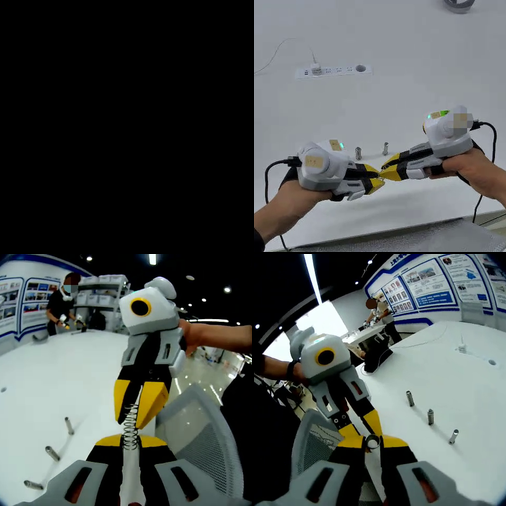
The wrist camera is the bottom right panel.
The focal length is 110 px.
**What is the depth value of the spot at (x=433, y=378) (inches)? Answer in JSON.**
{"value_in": 14.8}

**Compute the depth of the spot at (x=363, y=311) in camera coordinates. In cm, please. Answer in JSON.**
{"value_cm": 400.7}

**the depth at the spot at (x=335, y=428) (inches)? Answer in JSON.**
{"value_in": 12.4}

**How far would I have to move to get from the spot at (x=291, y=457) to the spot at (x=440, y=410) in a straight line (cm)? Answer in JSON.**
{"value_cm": 40.0}

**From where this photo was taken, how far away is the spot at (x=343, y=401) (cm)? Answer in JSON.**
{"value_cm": 18.6}

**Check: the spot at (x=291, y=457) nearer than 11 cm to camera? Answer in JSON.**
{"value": false}

